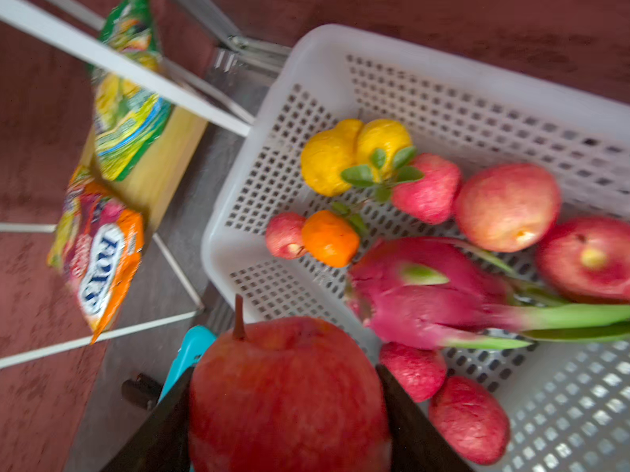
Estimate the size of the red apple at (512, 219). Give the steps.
True size ~ 5.7 cm
Edge pixels: (495, 166), (522, 248)
Size in pixels = sqrt((522 - 495)**2 + (248 - 166)**2) = 86 px
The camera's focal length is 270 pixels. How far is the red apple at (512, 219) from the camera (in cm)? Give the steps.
Distance = focal length * true size / size in pixels = 270 * 5.7 / 86 = 17.9 cm
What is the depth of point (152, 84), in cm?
19.8
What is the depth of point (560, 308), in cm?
17.2
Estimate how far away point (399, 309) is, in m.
0.205
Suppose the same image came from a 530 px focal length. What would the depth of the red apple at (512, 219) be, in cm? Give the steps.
Distance = focal length * true size / size in pixels = 530 * 5.7 / 86 = 35.1 cm
